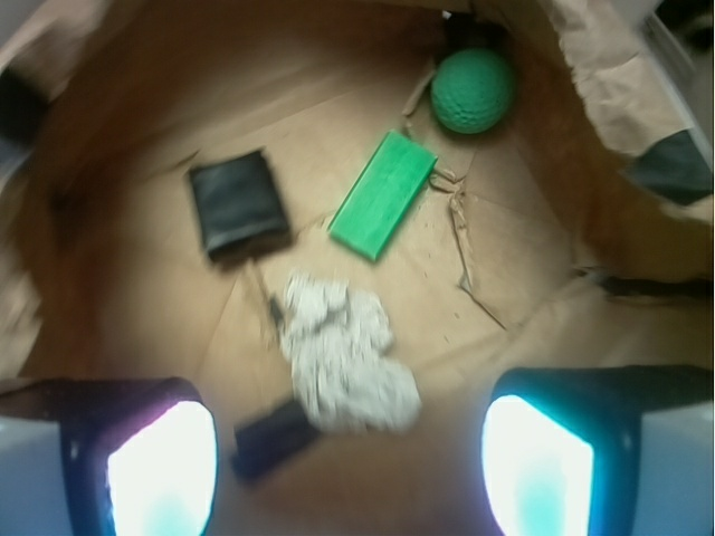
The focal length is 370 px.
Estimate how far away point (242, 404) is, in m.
0.186
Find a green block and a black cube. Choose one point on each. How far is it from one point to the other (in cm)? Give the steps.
Green block: at (381, 194), depth ≈ 18.8 cm
Black cube: at (237, 204), depth ≈ 17.4 cm
Offset across the image ≈ 7.0 cm
Depth offset = 18.8 − 17.4 = 1.4 cm
Total distance = √(offset across the image² + depth offset²) = √(7.0² + 1.4²) = 7.1 cm
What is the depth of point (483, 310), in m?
0.191
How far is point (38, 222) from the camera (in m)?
0.155
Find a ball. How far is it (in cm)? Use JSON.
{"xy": [473, 92], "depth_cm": 17.4}
